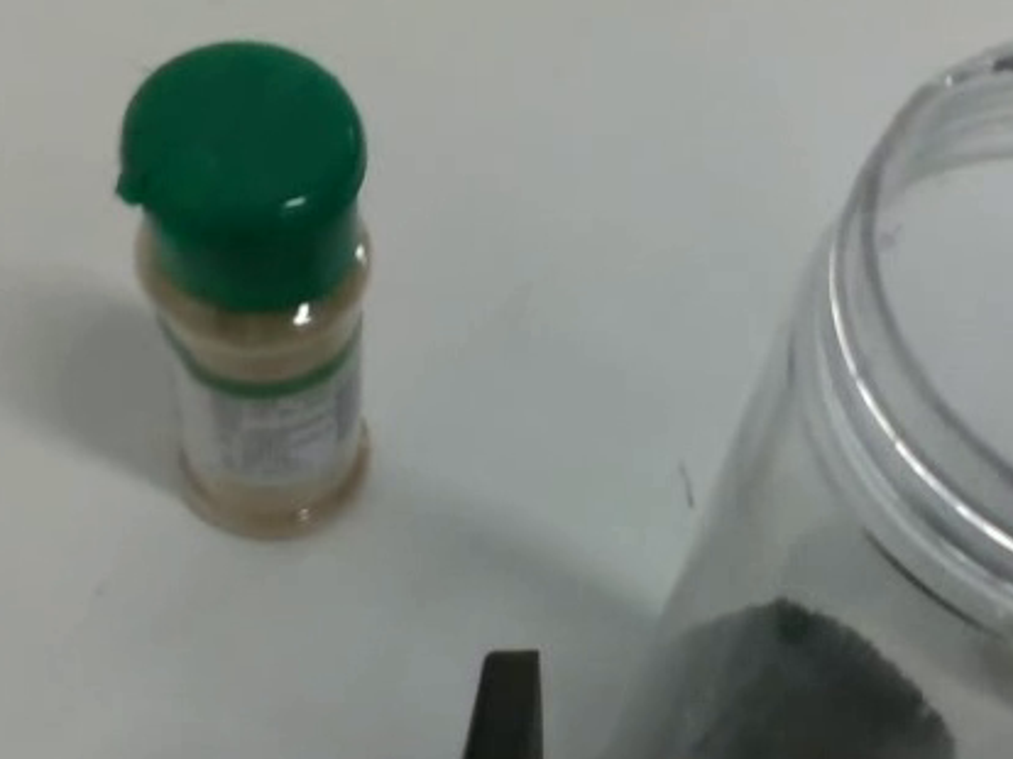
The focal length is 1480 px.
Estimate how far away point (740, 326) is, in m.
0.349
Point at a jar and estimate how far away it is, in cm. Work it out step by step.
Location: (243, 140)
Endpoints: (148, 293), (366, 286)
Size in the image = √((366 − 148)² + (293 − 286)²) = 218 px
Actual size ≈ 3.5 cm
Distance = focal length × actual size / size in the image = 1480 × 3.5 / 218 = 23.8 cm
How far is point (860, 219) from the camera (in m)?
0.141
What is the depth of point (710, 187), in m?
0.367
